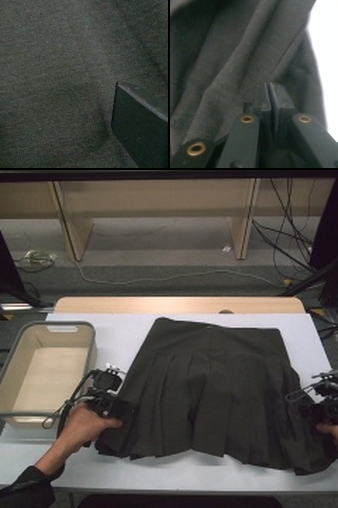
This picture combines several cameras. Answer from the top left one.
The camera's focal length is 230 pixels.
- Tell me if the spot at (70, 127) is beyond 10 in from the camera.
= no
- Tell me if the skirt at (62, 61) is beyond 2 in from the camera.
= yes
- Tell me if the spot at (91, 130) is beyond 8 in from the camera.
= no
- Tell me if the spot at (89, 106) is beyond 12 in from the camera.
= no
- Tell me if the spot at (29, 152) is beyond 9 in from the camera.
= no
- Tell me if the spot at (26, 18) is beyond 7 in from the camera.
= no
